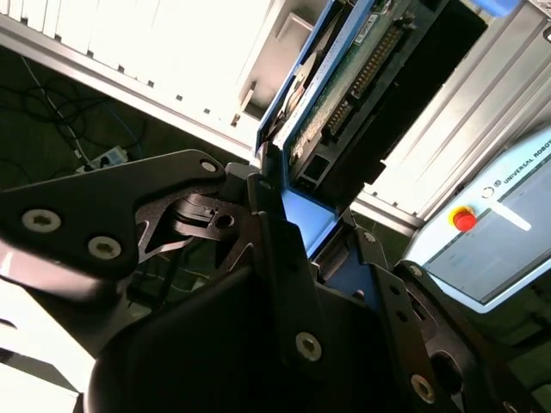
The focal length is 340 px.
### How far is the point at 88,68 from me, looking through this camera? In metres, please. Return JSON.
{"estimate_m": 0.436}

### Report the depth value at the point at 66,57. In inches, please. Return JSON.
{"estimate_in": 16.8}

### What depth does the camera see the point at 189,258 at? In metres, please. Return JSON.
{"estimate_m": 1.612}

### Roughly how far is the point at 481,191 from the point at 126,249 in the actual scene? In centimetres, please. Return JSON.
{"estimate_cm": 53.1}

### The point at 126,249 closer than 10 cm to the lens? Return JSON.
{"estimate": true}

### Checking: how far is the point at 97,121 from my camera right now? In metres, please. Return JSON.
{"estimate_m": 1.325}

